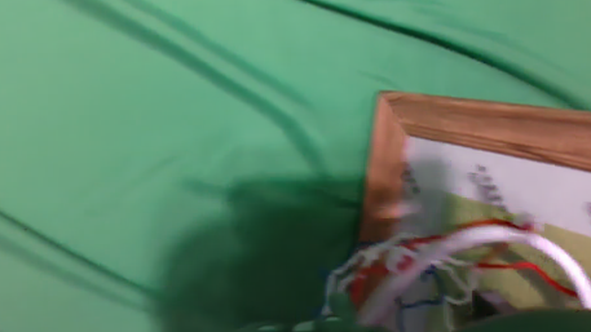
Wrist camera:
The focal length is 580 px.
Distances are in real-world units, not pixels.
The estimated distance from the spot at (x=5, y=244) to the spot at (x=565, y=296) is 35.3 cm.
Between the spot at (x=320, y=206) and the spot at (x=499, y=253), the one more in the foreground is the spot at (x=499, y=253).
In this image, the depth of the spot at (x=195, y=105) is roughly 41.3 cm.
